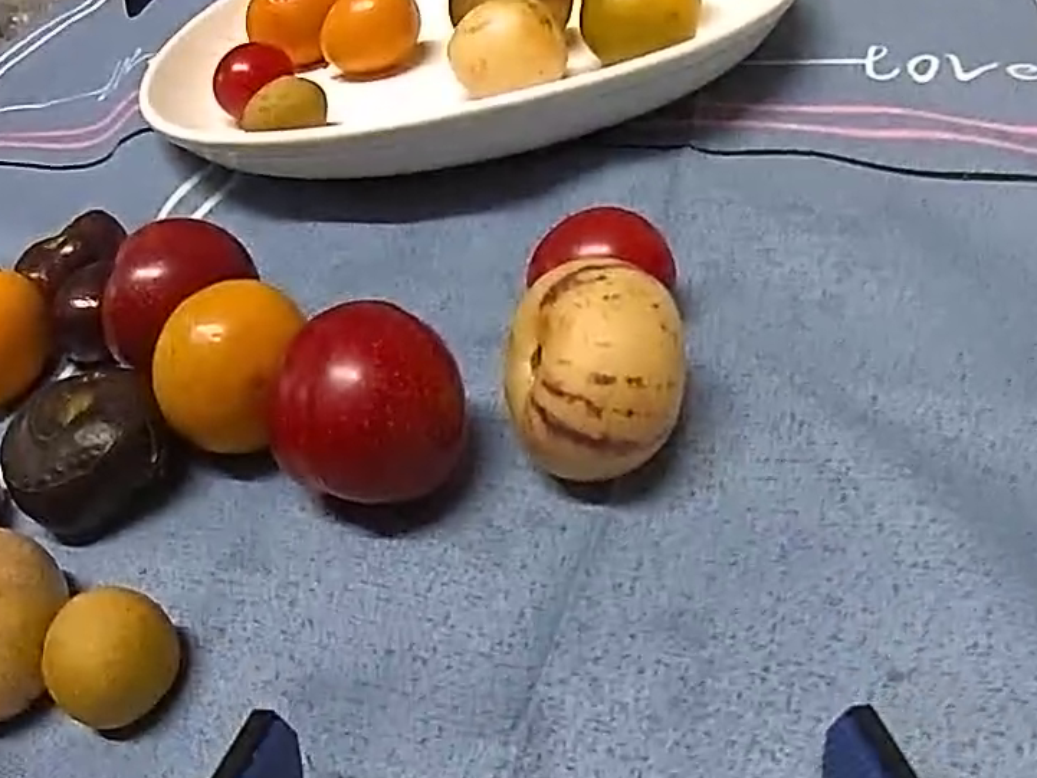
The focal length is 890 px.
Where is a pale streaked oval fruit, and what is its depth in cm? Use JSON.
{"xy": [594, 373], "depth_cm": 14.8}
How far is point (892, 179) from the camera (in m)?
0.220
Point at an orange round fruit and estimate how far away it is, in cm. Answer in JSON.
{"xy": [226, 361], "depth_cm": 16.7}
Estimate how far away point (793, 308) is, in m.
0.194
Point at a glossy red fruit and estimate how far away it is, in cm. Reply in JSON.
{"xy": [368, 403], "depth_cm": 15.0}
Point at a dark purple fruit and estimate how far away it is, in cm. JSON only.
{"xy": [82, 449], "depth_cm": 17.1}
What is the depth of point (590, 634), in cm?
14.8
